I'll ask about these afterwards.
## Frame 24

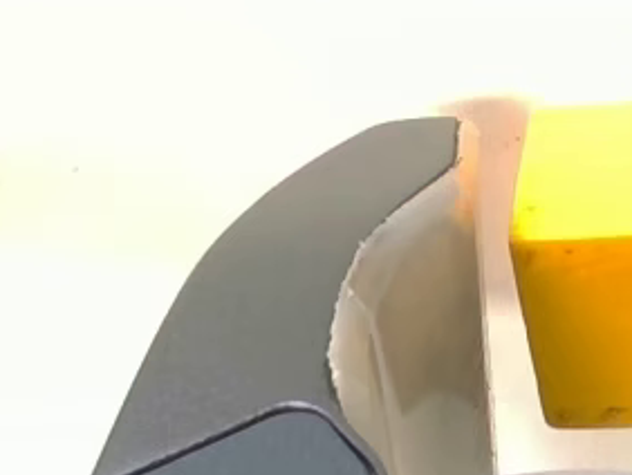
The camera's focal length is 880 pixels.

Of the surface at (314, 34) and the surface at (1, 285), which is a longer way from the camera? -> surface at (1, 285)
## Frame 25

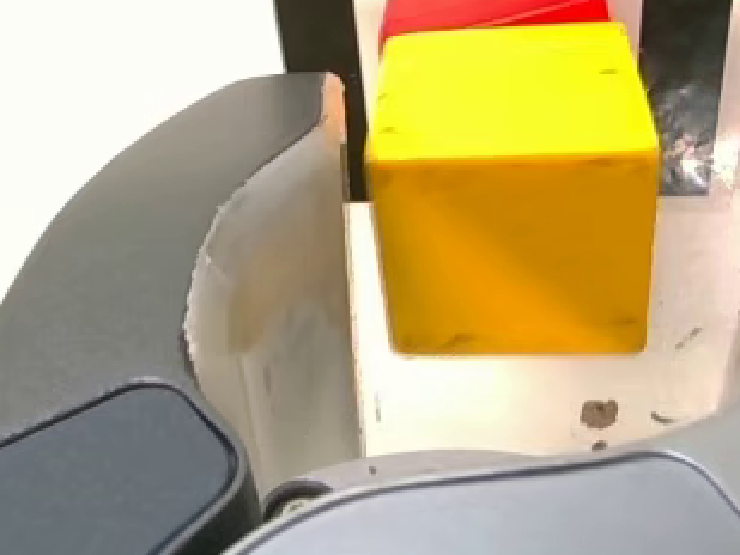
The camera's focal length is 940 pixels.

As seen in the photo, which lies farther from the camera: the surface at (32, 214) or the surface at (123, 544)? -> surface at (32, 214)
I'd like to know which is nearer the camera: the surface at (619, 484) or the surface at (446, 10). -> surface at (619, 484)
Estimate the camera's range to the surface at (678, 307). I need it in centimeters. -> 24.8
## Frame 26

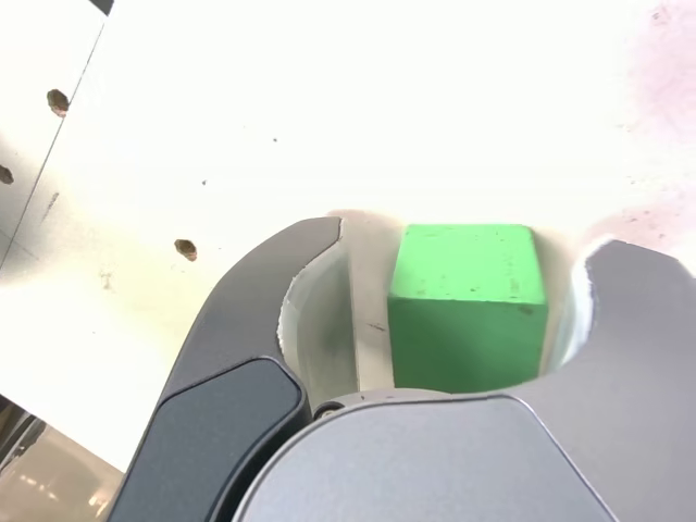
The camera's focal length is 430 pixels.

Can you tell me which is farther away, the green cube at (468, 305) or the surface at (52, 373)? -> surface at (52, 373)
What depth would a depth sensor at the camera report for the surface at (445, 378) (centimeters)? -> 12.0
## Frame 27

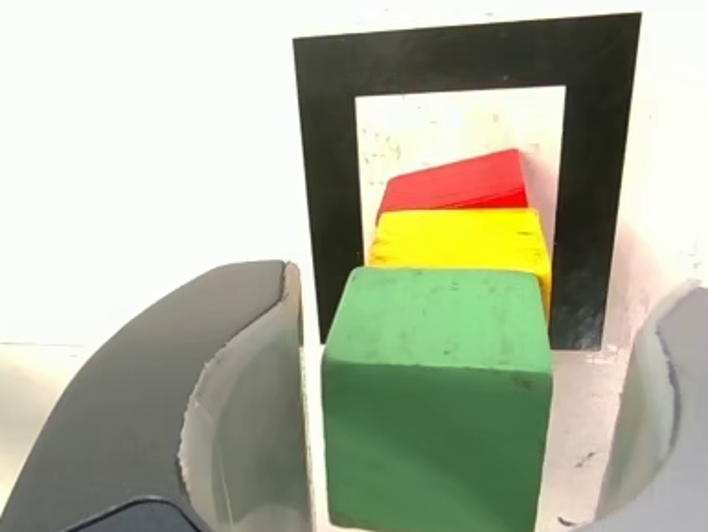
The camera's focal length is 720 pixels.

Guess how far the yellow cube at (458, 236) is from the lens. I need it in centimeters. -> 17.5
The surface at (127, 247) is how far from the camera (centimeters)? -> 26.0
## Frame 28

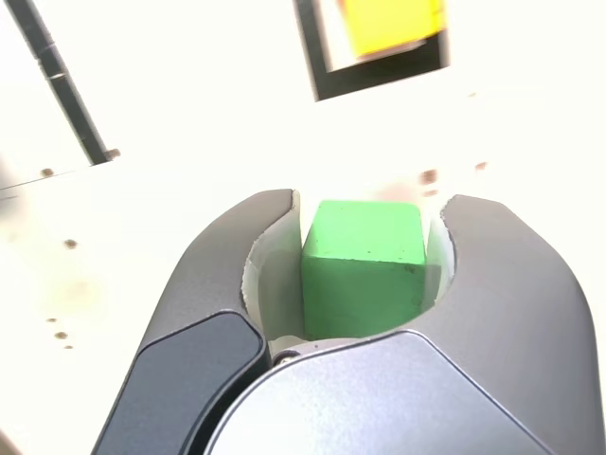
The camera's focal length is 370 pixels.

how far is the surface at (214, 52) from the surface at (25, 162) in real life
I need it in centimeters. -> 18.6
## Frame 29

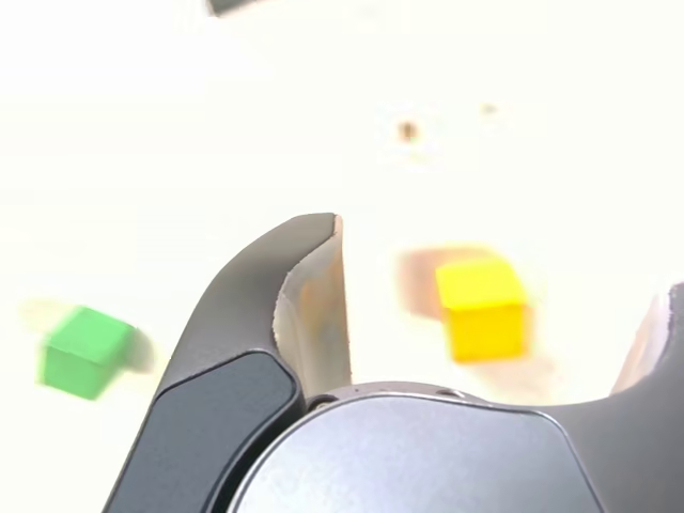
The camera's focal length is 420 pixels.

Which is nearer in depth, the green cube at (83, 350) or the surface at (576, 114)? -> surface at (576, 114)
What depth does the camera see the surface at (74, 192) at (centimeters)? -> 24.8
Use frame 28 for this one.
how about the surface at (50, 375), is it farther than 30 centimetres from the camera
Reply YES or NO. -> YES
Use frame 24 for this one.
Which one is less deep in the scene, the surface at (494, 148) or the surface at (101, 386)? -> surface at (494, 148)
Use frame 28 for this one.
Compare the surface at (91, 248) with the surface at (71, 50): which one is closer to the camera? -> surface at (71, 50)
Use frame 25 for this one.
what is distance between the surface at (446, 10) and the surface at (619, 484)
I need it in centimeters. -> 12.5
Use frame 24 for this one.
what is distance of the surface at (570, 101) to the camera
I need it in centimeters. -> 14.9
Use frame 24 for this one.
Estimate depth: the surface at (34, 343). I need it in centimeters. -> 22.7
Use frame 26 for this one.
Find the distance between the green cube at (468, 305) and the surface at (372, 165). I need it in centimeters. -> 5.5
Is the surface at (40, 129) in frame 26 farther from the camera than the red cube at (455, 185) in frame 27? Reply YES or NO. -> NO
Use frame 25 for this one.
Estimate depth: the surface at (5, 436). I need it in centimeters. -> 7.2
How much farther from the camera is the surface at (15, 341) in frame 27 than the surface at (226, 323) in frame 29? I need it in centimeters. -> 20.8
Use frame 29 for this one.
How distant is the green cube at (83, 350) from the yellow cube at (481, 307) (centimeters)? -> 24.2
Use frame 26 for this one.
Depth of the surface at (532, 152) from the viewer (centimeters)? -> 12.1
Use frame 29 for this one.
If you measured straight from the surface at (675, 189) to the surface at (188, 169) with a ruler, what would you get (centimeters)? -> 26.2
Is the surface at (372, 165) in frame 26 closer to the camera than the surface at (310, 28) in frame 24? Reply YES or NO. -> YES
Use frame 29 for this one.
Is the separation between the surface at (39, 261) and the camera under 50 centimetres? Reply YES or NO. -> YES
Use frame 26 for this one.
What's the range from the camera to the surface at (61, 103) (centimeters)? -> 15.0
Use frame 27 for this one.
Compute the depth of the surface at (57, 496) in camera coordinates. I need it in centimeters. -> 7.1
